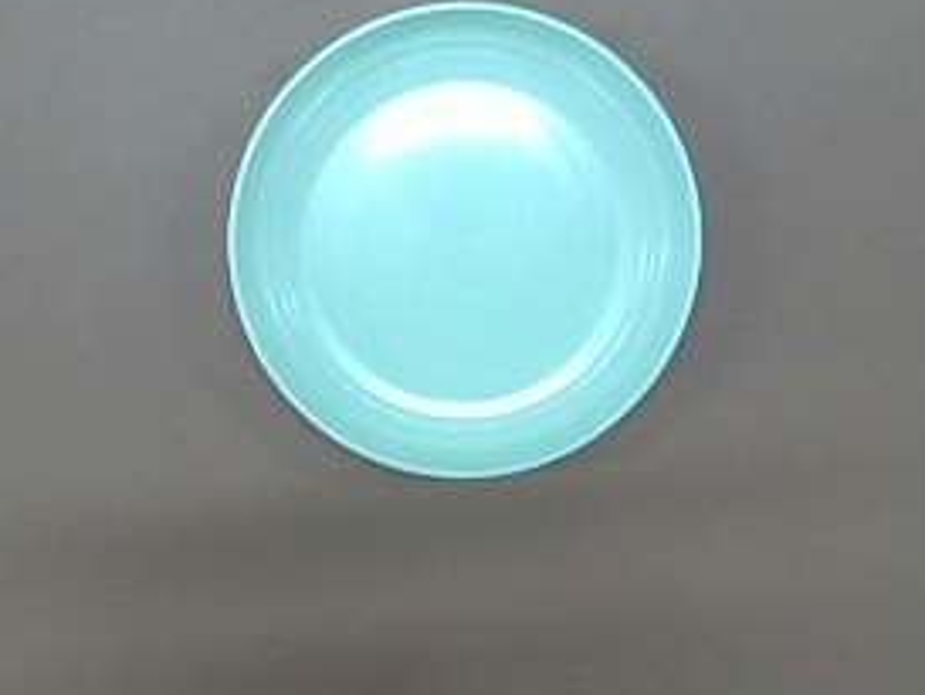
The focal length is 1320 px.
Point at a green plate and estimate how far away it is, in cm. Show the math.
Position in the image: (462, 239)
Edges: (225, 240), (703, 240)
Size in pixels = 703 − 225 = 478 px
Actual size ≈ 20.0 cm
Distance from the camera = focal length × actual size / size in pixels = 1320 × 20.0 / 478 = 55.2 cm
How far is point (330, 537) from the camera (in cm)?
59.2
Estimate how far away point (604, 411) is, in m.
0.56
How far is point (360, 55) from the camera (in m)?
0.54
